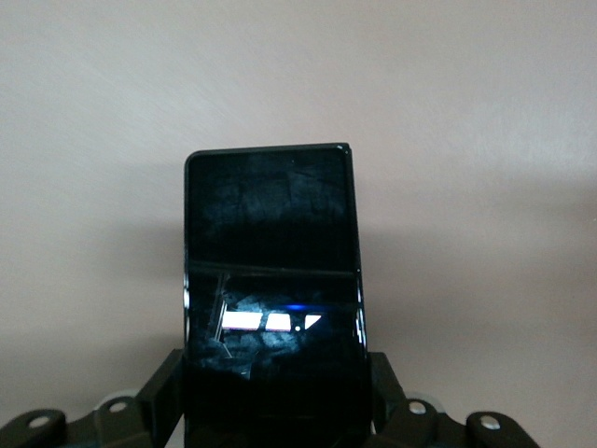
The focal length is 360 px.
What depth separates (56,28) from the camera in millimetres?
173

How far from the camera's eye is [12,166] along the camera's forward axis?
17.8cm

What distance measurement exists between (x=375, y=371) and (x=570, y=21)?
0.799 ft

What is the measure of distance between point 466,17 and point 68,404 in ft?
1.04

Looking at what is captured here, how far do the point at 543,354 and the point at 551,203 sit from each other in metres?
0.11

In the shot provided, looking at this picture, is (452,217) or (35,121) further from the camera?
(452,217)

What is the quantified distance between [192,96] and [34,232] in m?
0.11

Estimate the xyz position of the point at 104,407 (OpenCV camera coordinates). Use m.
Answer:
(-0.060, 0.054, 0.109)

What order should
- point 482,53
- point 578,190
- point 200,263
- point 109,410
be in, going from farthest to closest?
point 578,190, point 482,53, point 200,263, point 109,410

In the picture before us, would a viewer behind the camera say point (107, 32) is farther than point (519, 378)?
No

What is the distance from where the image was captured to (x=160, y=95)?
0.19 m

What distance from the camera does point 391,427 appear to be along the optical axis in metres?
0.10

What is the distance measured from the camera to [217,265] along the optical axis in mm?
134

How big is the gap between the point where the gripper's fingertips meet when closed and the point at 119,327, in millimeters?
97

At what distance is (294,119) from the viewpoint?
200mm

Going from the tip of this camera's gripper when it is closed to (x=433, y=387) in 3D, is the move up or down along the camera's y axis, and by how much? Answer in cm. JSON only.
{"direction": "down", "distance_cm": 4.5}

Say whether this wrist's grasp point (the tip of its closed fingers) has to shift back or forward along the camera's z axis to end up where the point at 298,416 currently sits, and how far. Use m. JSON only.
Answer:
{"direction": "back", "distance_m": 0.035}

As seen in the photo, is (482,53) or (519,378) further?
(519,378)

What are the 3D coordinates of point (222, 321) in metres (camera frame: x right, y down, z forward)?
(-0.029, 0.034, 0.132)

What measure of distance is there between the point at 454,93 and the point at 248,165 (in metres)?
0.15

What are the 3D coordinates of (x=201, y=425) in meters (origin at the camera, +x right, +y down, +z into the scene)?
(-0.036, 0.071, 0.129)

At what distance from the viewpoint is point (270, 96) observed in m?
0.20

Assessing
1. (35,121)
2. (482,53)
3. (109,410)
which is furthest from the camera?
(482,53)

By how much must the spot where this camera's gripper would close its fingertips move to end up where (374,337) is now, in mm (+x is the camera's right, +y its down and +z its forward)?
(56, 7, 63)

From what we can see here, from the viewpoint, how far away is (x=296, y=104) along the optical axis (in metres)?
0.20

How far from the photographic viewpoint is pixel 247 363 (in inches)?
5.15

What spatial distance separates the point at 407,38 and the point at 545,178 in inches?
5.05
